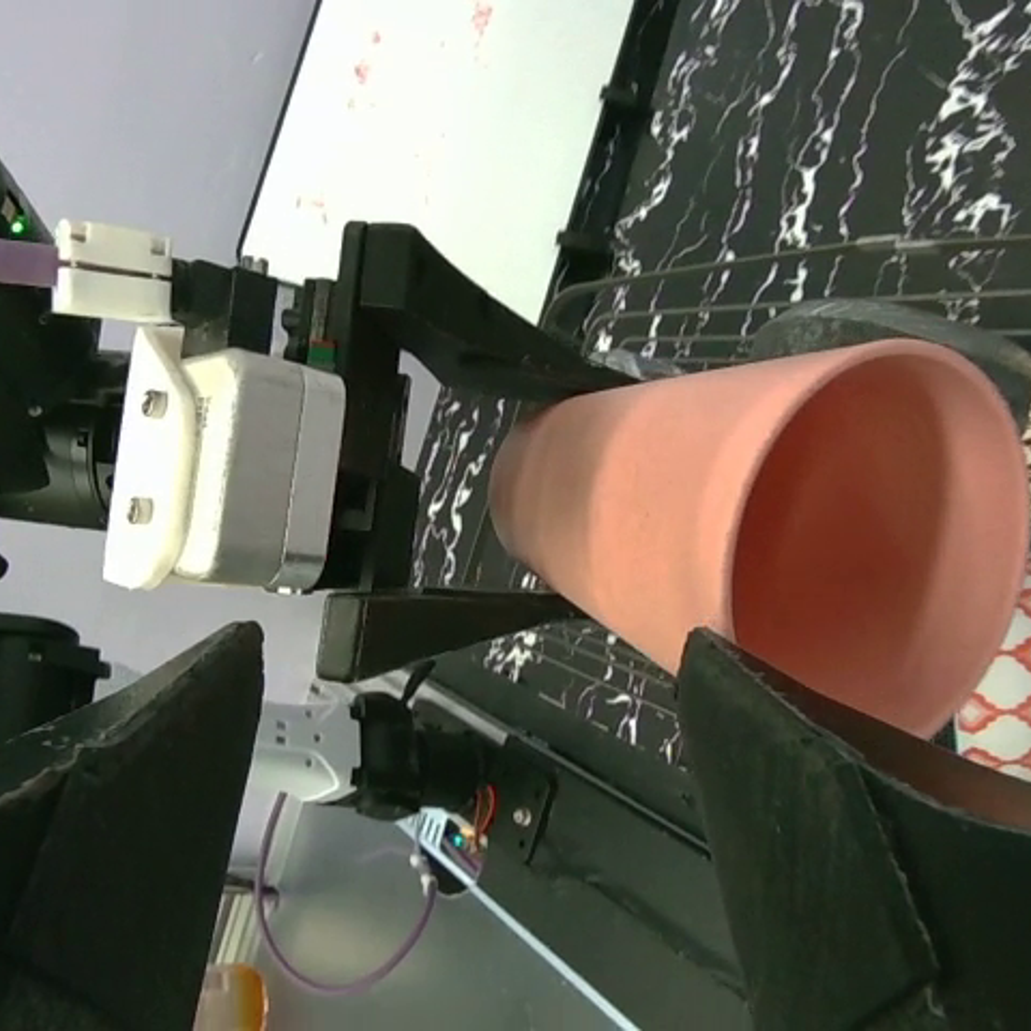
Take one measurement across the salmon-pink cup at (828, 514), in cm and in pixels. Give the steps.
Actual size ~ 13.9 cm
Endpoints: (512, 432), (1023, 565)
Size in pixels = sqrt((1023 - 512)**2 + (565 - 432)**2) = 528 px
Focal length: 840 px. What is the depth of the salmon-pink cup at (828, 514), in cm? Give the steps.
Distance from the camera = focal length * actual size / size in pixels = 840 * 13.9 / 528 = 22.1 cm
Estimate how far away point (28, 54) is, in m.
0.707
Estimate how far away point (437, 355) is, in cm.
24.2
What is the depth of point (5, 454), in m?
0.220
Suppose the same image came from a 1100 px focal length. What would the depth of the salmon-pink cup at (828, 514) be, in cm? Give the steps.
Distance from the camera = focal length * actual size / size in pixels = 1100 * 13.9 / 528 = 29.0 cm
